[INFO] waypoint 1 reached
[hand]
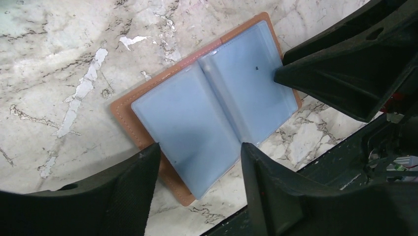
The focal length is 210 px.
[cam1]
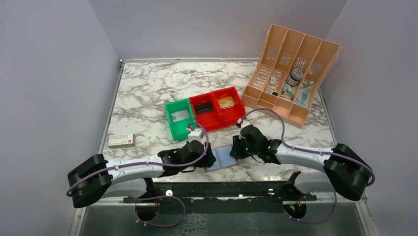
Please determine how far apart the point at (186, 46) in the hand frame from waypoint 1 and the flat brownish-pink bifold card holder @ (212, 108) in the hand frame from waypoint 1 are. Approx. 53 millimetres.
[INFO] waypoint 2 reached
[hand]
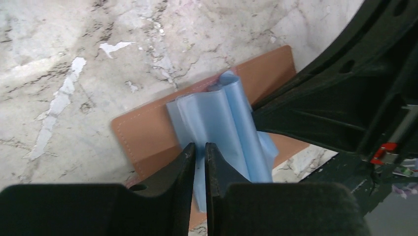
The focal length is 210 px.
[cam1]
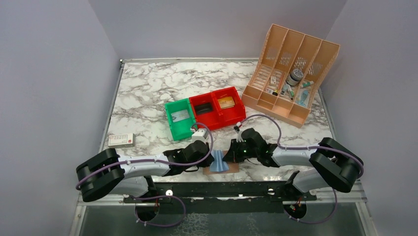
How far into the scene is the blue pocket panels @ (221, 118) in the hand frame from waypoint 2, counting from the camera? Approx. 141 millimetres.
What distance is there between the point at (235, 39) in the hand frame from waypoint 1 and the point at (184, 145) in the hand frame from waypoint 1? Approx. 98 millimetres.
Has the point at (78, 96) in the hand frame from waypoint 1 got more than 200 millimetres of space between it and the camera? No.
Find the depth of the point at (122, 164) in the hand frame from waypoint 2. Approx. 141 millimetres.
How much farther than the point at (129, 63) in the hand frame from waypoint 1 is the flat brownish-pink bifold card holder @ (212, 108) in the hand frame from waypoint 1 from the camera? Approx. 28 millimetres.
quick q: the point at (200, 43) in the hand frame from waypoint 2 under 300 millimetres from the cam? Yes.
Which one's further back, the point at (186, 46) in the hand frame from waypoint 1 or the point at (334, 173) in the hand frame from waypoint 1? The point at (334, 173) in the hand frame from waypoint 1.
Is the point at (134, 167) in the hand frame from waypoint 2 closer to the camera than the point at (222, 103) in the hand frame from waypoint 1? Yes.
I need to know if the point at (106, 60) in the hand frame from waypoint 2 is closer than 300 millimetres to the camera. Yes.
